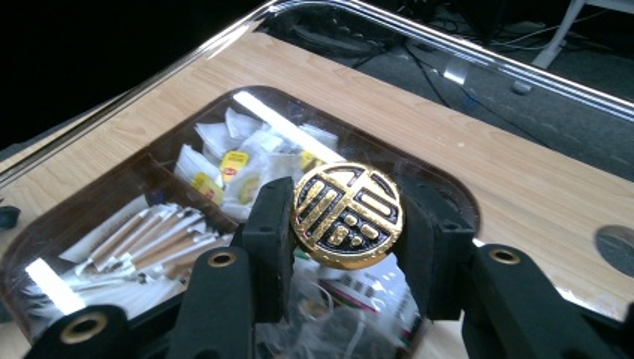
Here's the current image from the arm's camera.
Prompt: Camera-to-spot at x=63, y=157 range?
Response: ~35.3 centimeters.

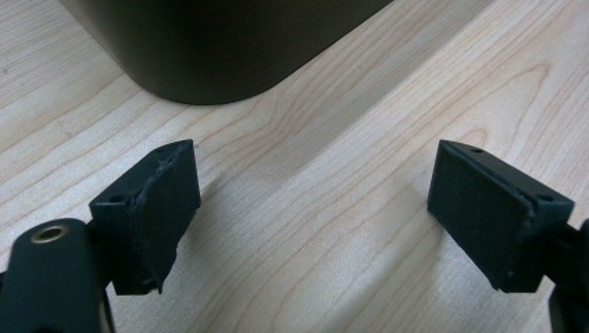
Prompt: Camera-to-spot at x=474, y=132 range?
Response: ~11.5 centimeters.

